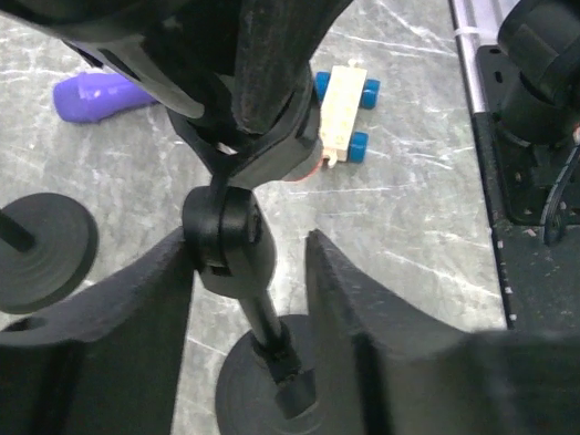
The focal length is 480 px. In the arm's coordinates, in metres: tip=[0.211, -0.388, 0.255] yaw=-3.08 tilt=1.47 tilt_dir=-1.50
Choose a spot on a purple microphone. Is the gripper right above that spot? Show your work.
Purple microphone: pixel (93, 95)
Spot straight below the gripper: (250, 238)
Error right in the picture ~ -0.188 m
Error up in the picture ~ 0.256 m
Picture right, in the arm's axes = (cos(yaw), sin(yaw)) = (cos(-3.08), sin(-3.08)) = (-0.998, -0.062)
Picture up, in the arm's axes = (-sin(yaw), cos(yaw)) = (0.062, -0.998)
Move = error right * picture right + error up * picture up = -0.188 * (-0.998, -0.062) + 0.256 * (0.062, -0.998) = (0.203, -0.244) m
New position = tip + move = (0.211, -0.388) + (0.203, -0.244) = (0.414, -0.632) m
Length of the move = sqrt(0.203**2 + (-0.244)**2) = 0.317 m
Lined up (within 0.02 m)? 0.317 >= 0.02, so no
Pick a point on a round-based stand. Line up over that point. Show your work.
Round-based stand: pixel (24, 279)
Spot straight below the gripper: (250, 238)
Error right in the picture ~ -0.221 m
Error up in the picture ~ 0.081 m (measured in the arm's xy plane; from this camera angle, the point appears below the landing spot)
Picture right, in the arm's axes = (cos(yaw), sin(yaw)) = (cos(-3.08), sin(-3.08)) = (-0.998, -0.062)
Picture up, in the arm's axes = (-sin(yaw), cos(yaw)) = (0.062, -0.998)
Move = error right * picture right + error up * picture up = -0.221 * (-0.998, -0.062) + 0.081 * (0.062, -0.998) = (0.226, -0.067) m
New position = tip + move = (0.211, -0.388) + (0.226, -0.067) = (0.437, -0.455) m
Length of the move = sqrt(0.226**2 + (-0.067)**2) = 0.236 m
Lined up before moving (within 0.02 m)? 0.236 >= 0.02, so no
